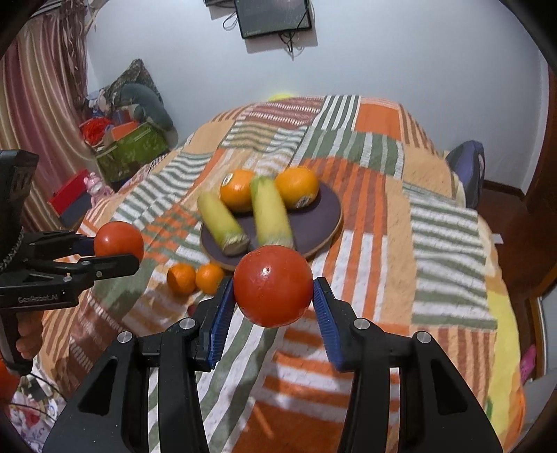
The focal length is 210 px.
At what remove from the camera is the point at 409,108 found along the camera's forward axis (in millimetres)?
931

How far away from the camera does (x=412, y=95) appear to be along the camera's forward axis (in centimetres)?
86.5

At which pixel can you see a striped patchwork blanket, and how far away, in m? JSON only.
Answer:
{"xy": [383, 216], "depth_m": 0.253}

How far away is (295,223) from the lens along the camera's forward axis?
27.9 centimetres

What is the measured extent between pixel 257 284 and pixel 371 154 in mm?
365

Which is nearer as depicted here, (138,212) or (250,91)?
(138,212)

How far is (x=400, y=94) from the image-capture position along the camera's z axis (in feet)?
2.93

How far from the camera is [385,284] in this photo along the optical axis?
0.617 ft

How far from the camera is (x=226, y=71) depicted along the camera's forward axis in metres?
1.05

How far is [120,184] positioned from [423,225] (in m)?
1.80

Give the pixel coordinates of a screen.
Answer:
[273, 15]

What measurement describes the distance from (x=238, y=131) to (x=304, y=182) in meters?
0.31

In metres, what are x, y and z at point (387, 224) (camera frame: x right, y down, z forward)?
(0.145, -0.008, 0.244)

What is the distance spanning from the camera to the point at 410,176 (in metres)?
0.34

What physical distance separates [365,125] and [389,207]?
0.28m

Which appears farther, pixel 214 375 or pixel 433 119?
pixel 433 119

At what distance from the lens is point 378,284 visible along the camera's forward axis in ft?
0.62

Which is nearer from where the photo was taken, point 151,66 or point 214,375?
point 214,375

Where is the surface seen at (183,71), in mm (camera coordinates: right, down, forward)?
(-606, -1089, 1074)
